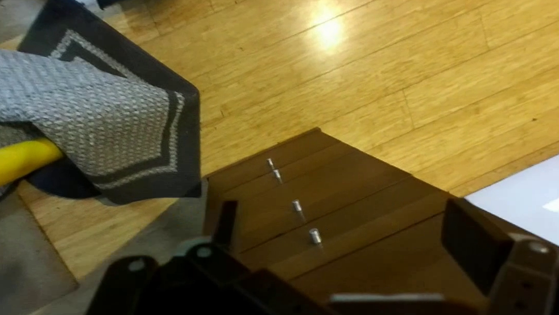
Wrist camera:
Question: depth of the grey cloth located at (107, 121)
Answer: about 887 millimeters

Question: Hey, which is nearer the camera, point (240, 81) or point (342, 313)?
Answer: point (342, 313)

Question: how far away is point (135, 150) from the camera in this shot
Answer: about 998 millimeters

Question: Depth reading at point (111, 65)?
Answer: about 1033 millimeters

